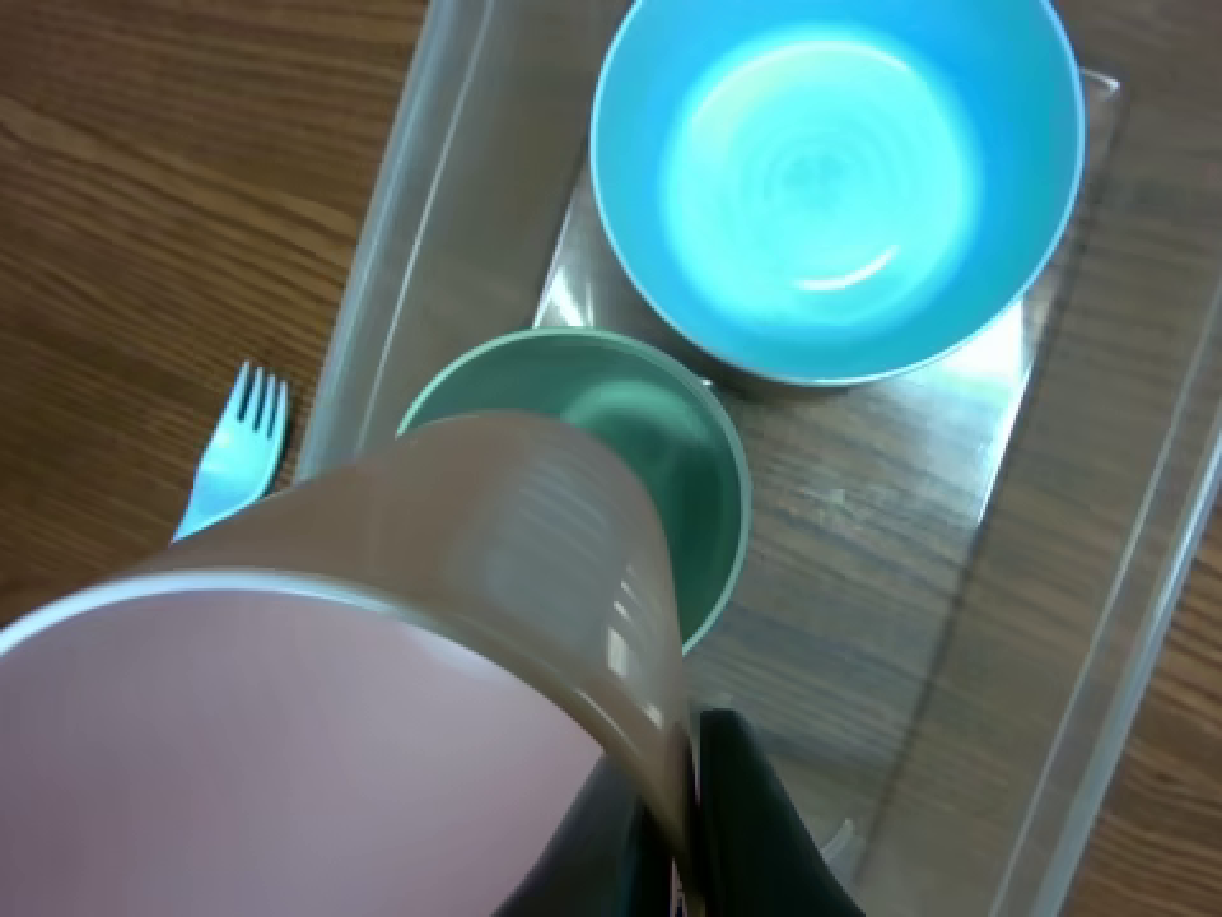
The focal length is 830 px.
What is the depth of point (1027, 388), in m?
0.263
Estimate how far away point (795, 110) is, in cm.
24.2
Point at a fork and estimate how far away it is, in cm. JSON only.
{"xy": [238, 467], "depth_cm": 28.4}
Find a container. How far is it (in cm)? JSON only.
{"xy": [983, 492], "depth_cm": 26.6}
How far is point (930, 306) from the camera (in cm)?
23.5
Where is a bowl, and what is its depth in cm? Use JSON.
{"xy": [838, 141], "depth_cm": 24.2}
